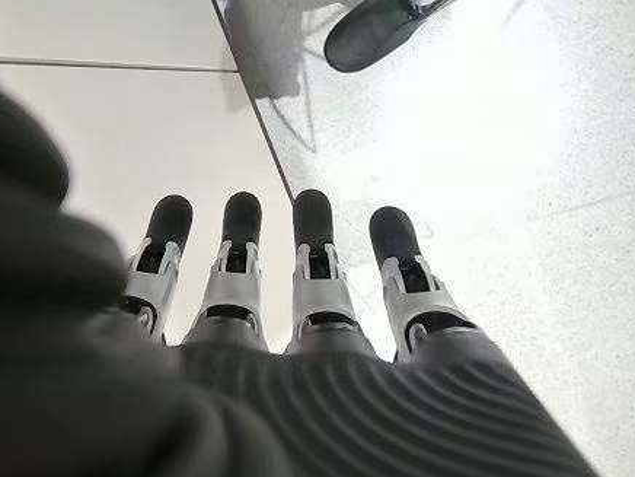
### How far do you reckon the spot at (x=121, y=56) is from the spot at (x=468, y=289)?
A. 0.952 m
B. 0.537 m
B.

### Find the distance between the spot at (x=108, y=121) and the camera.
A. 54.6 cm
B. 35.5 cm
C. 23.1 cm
C.

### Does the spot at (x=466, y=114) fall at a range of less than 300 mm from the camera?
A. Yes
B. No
B.

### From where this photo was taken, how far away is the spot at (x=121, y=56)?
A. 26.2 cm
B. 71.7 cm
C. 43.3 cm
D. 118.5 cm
A.

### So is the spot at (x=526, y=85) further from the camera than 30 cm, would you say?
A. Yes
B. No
A.

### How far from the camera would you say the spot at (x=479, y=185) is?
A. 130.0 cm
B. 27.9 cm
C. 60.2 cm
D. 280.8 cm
C.

